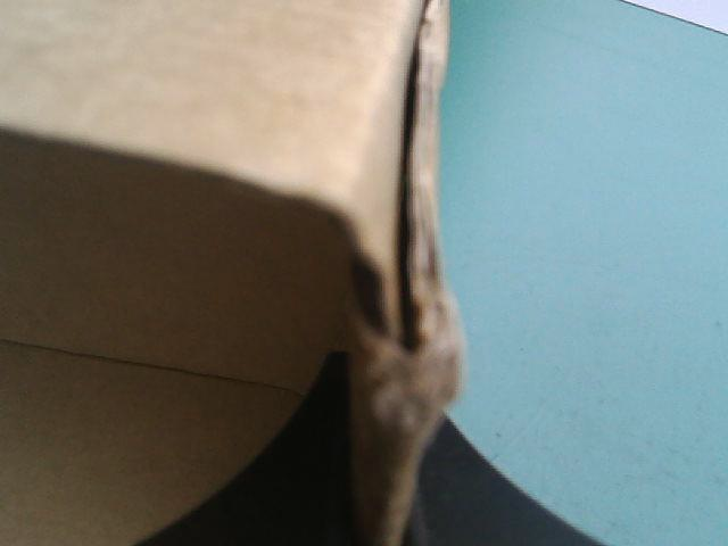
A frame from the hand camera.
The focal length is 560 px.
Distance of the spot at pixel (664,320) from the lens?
Around 256 millimeters.
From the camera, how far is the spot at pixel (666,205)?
Around 289 millimeters.
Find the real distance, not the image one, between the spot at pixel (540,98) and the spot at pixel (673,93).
Around 81 millimeters.
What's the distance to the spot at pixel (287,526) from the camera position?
Around 62 millimeters.
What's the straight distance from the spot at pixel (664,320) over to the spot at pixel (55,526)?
Around 259 millimeters.
